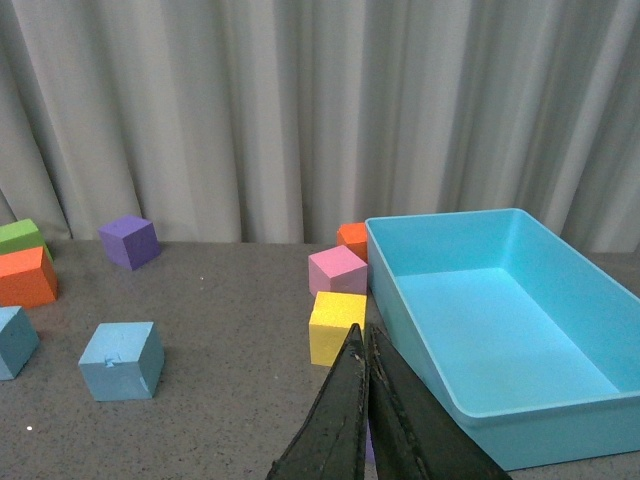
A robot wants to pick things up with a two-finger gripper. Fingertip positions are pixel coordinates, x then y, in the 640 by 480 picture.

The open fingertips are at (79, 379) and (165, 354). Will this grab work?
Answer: Yes

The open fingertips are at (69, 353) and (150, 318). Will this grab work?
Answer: No

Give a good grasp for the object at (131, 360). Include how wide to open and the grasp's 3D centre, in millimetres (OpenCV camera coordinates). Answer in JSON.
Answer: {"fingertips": [[81, 386], [168, 345]], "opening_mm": 90, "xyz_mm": [-206, 127, 421]}

